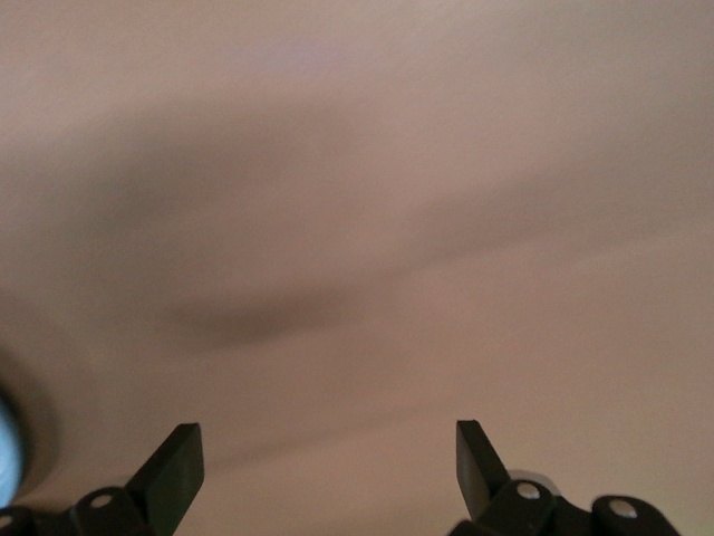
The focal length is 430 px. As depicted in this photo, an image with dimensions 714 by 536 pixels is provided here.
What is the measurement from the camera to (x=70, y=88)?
0.217m

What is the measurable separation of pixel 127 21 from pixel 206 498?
34.5 centimetres

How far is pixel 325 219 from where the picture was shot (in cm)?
25.9

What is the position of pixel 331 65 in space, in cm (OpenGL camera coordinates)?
(-1.4, 10.6, -22.2)

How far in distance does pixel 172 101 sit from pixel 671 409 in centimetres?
43.1

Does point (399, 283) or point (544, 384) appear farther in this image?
point (544, 384)

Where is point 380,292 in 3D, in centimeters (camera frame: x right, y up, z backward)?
(1.4, -1.5, -28.4)

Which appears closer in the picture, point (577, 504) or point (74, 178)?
point (74, 178)

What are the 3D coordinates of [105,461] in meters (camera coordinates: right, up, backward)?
(-0.196, -0.148, -0.330)

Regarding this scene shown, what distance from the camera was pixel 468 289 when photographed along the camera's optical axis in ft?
0.947

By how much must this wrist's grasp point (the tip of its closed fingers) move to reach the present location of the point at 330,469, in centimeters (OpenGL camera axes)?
(-1.3, -10.4, -18.9)

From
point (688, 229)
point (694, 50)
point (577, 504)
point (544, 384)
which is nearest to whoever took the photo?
point (694, 50)

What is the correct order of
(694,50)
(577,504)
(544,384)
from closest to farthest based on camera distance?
(694,50)
(544,384)
(577,504)

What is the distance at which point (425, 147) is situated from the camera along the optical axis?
24.5 centimetres

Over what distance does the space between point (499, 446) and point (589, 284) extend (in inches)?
6.14

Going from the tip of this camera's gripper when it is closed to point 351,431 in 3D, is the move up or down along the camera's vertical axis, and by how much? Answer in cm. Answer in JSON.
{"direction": "down", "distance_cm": 6.7}

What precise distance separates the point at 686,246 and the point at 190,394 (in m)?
0.358

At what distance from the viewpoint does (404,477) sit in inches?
14.34

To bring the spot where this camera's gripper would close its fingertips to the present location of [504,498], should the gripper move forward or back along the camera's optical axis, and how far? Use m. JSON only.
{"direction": "back", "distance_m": 0.062}

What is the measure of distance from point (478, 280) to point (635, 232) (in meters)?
0.107

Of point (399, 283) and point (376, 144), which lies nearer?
point (376, 144)

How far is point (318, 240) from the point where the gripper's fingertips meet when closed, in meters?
0.128

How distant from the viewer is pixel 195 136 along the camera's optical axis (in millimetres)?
232

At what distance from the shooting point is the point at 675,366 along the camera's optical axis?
0.335m

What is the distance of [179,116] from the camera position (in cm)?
22.7

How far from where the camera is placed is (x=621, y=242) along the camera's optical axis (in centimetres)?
28.2

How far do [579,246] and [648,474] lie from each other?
0.849 feet
